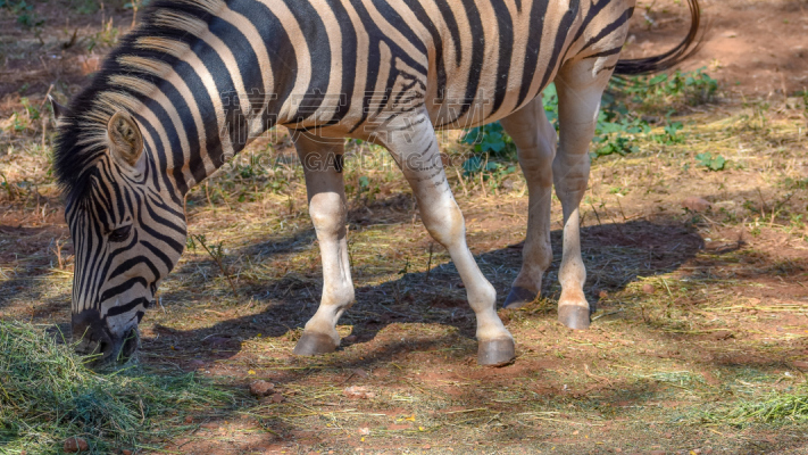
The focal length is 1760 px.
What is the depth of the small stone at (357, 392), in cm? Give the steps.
Endpoints: (343, 392), (374, 392)
True size ≈ 13.1 cm
Apparent size = 374 − 343 = 31 px
Distance = focal length × true size ÷ apparent size = 1760 × 13.1 ÷ 31 = 743.7 cm
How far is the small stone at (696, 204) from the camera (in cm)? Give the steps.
Endpoints: (682, 203), (711, 205)
True size ≈ 18.8 cm
Apparent size = √((711 − 682)² + (205 − 203)²) = 29 px
Distance = focal length × true size ÷ apparent size = 1760 × 18.8 ÷ 29 = 1141.0 cm
